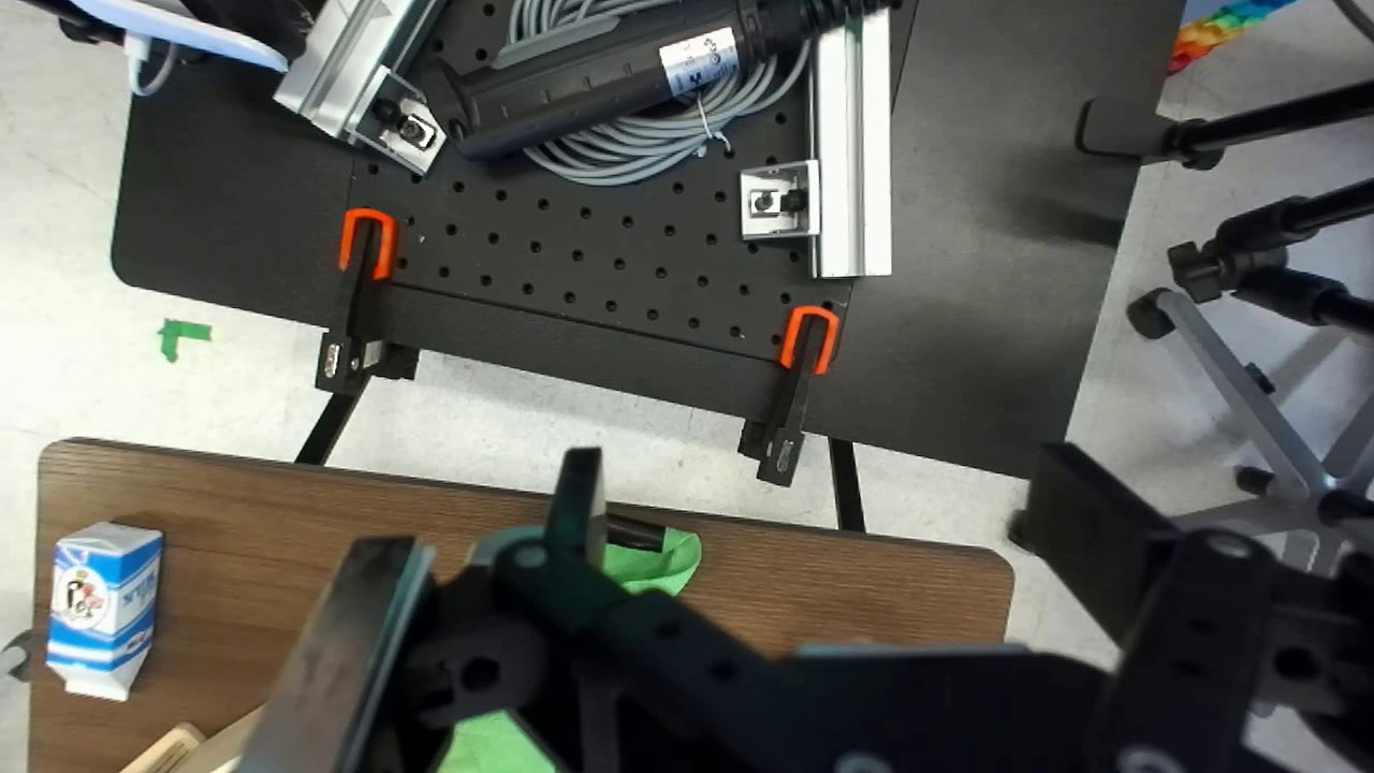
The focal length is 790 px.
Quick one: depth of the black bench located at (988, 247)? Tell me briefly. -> About 0.479 metres from the camera.
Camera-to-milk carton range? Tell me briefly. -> I'd say 0.456 metres.
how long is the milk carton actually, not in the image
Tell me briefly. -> My estimate is 0.104 metres.
